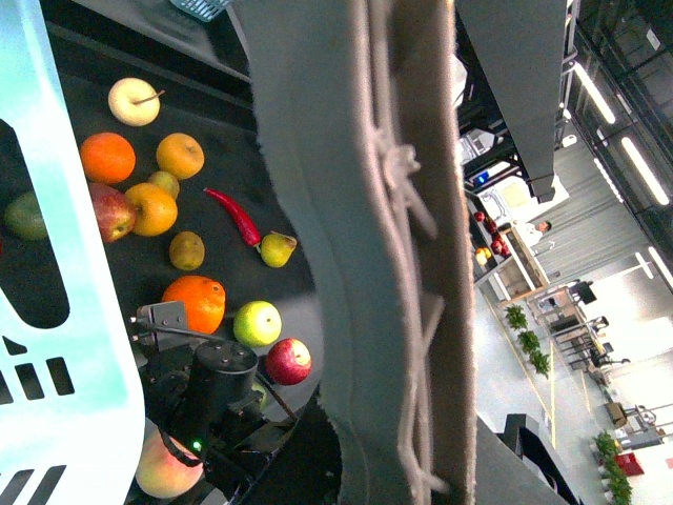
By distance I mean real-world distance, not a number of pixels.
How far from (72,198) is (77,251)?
0.03m

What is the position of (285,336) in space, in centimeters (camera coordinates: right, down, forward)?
(-10.0, 15.8, 83.7)

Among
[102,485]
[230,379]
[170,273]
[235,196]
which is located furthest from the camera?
[235,196]

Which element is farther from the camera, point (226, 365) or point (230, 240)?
point (230, 240)

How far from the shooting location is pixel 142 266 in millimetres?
645

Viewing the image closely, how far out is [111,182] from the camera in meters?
0.63

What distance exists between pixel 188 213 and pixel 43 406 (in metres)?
0.57

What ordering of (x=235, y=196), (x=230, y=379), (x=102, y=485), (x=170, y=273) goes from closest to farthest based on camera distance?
(x=102, y=485) → (x=230, y=379) → (x=170, y=273) → (x=235, y=196)

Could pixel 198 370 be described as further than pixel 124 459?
Yes

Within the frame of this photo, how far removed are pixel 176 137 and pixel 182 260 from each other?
232 mm

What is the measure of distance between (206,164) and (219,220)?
0.14m

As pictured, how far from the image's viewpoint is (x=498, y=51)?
19.36 inches

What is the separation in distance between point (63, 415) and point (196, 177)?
653 millimetres

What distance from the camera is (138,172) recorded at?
72.3 cm

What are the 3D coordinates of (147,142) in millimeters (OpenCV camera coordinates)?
(-347, -211, 770)

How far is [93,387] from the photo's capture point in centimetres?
23.8

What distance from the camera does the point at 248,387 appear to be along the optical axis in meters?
0.38

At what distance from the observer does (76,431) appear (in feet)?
0.80

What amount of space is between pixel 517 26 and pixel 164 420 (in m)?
0.53

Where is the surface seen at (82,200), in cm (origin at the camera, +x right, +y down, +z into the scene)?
(-13.2, -2.9, 21.8)

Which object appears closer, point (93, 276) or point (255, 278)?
point (93, 276)

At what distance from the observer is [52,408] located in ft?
0.80

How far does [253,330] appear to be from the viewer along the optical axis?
2.339 feet
